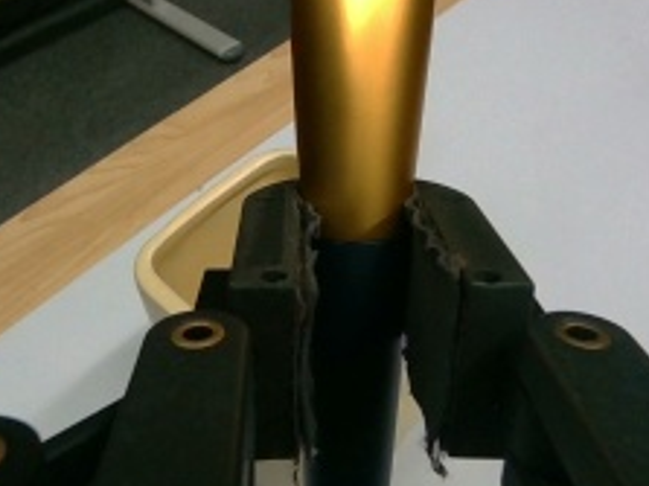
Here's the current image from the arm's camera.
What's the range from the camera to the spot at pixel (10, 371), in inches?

12.0in.

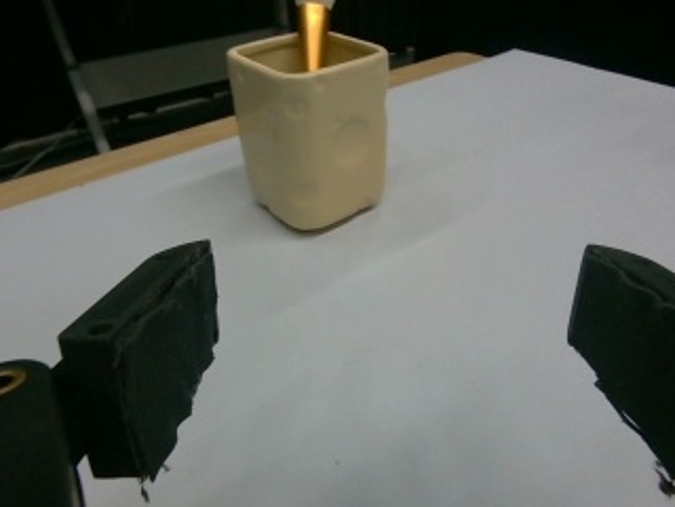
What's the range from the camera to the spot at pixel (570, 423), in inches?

8.0in.

